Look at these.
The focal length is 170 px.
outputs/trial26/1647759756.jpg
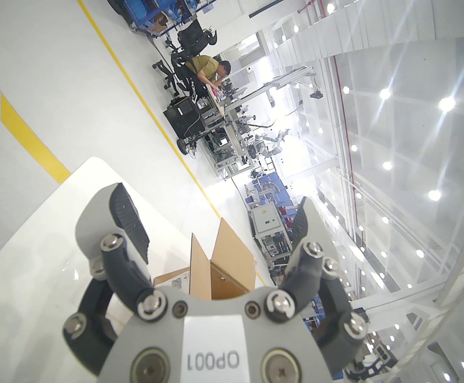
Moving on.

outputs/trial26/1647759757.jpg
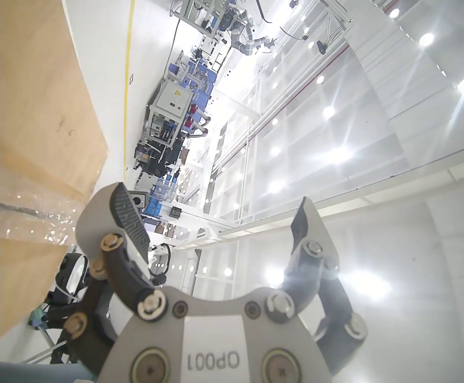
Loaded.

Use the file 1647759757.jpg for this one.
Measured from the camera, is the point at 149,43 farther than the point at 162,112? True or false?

false

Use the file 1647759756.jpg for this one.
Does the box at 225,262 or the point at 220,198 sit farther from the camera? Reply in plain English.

The farther one is the point at 220,198.

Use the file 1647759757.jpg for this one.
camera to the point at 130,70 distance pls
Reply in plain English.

Its depth is about 2.31 m.

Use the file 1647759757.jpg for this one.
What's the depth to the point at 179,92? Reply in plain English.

4.49 m.

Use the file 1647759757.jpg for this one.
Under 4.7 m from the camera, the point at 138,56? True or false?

true

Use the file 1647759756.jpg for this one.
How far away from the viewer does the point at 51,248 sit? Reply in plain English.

0.26 m or so.

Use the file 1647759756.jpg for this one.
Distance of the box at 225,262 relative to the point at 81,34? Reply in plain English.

Close to 2.22 m.

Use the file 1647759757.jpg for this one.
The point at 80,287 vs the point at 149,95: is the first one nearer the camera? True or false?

true

